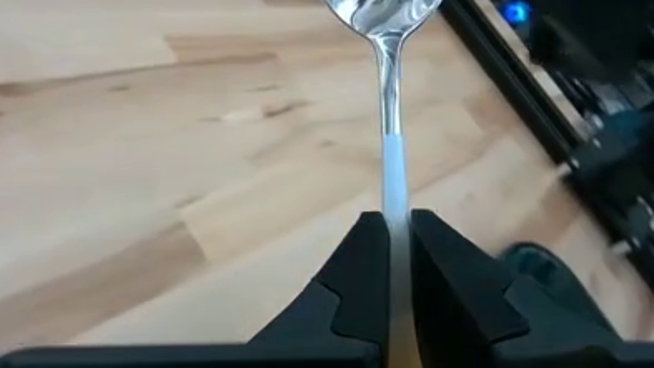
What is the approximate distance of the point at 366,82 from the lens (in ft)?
1.56

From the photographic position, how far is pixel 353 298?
7.0 centimetres

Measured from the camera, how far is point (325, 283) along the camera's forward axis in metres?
0.07

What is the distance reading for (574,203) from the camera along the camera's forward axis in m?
0.60

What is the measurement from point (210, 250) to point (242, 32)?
0.19 m

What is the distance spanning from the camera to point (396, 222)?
100 millimetres

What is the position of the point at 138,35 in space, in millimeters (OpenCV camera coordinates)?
(-120, -95, 342)

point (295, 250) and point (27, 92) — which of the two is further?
point (295, 250)

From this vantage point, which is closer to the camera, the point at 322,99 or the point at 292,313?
the point at 292,313

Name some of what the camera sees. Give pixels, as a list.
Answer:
- orange handle (391, 275)

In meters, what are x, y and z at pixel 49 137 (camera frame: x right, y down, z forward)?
(-0.139, -0.024, 0.273)

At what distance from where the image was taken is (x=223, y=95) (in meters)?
0.36

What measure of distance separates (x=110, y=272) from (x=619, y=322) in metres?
0.47

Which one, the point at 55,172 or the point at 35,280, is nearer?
the point at 35,280

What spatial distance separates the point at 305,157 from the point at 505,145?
0.939ft

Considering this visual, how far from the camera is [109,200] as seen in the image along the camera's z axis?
27.5cm

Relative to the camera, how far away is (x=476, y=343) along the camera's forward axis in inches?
2.49

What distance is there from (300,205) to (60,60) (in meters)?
0.16
